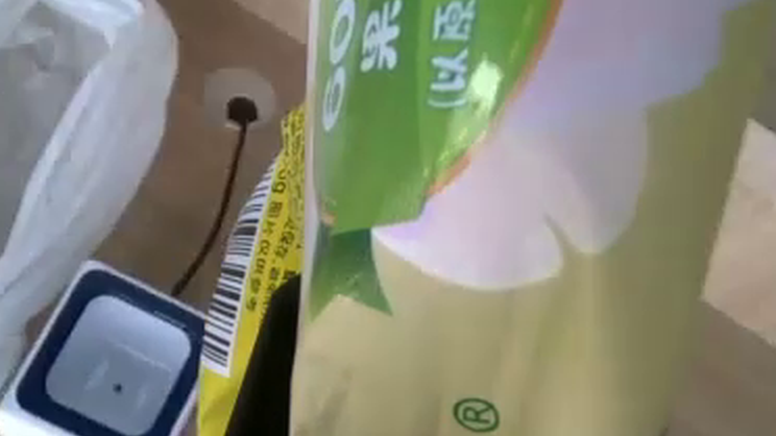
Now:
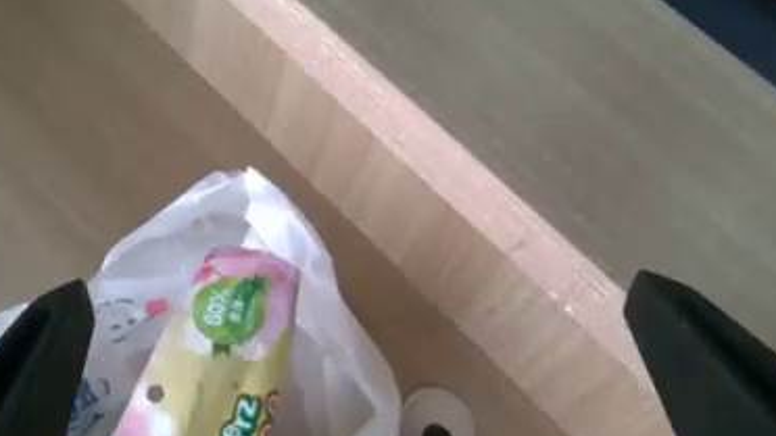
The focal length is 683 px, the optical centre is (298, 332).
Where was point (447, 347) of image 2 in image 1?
[236, 26]
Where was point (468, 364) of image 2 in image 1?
[259, 38]
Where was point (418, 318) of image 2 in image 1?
[201, 4]
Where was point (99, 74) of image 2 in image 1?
out of view
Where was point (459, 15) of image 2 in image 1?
out of view
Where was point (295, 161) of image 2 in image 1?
out of view
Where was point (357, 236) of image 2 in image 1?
out of view
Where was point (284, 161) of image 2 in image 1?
out of view
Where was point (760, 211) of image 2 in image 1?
out of view
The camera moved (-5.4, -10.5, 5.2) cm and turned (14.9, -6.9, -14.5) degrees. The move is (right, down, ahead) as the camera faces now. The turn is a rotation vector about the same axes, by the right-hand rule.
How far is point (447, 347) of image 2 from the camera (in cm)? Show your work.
Same point in image 1: (236, 26)
Lens distortion: small
Without the rotation = (236, 26) rotated by (-14.9, 6.9, 14.5) degrees = (371, 224)
Disparity in y = 224 − 347 = -123 px
Pixels from centre = 224 − 332 = -108 px
Depth = (focal length × move down − pixels from centre × move ahead) / disparity = (683 × (-10.5) − (-108) × 5.2) / (-123) = (-7171.5 − (-561.6)) / (-123) = -6609.9 / (-123) = 53.7 cm
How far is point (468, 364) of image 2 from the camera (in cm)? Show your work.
Same point in image 1: (259, 38)
Lens distortion: small
Without the rotation = (259, 38) rotated by (-14.9, 6.9, 14.5) degrees = (389, 238)
Disparity in y = 238 − 364 = -126 px
Pixels from centre = 238 − 332 = -94 px
Depth = (focal length × move down − pixels from centre × move ahead) / disparity = (683 × (-10.5) − (-94) × 5.2) / (-126) = (-7171.5 − (-488.8)) / (-126) = -6682.7 / (-126) = 53.0 cm
